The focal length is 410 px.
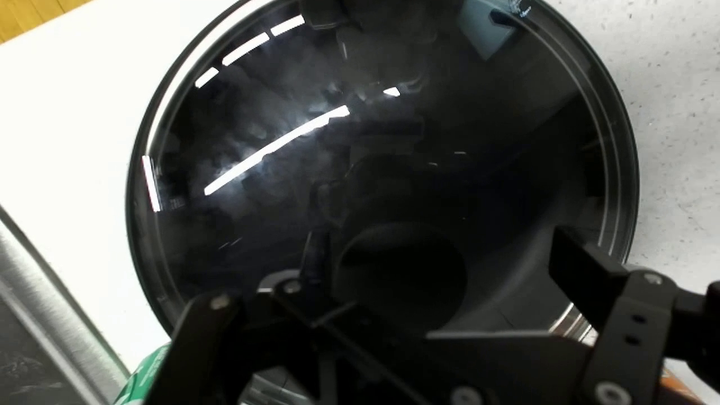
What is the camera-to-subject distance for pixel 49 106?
0.26m

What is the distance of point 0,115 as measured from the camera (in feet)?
0.85

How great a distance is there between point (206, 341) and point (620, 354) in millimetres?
84

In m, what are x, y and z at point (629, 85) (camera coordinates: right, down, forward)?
(0.176, -0.074, 0.273)

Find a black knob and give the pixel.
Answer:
(403,275)

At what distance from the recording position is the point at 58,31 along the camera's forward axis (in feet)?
0.81

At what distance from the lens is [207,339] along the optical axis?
3.57 inches

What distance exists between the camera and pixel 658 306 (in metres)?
0.09

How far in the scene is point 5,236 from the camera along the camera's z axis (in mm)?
285

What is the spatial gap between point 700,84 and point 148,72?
360 millimetres

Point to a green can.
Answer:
[145, 373]

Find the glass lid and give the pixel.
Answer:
(477, 112)

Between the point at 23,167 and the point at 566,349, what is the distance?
32.9 centimetres

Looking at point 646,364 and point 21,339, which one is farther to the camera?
point 21,339

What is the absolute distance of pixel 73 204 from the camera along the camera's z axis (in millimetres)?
281

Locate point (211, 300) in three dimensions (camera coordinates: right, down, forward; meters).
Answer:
(-0.039, 0.026, 0.106)

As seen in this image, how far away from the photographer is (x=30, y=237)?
0.939 feet

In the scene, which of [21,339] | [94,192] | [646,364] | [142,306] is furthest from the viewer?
[21,339]

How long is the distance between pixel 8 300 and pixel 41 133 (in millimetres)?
132
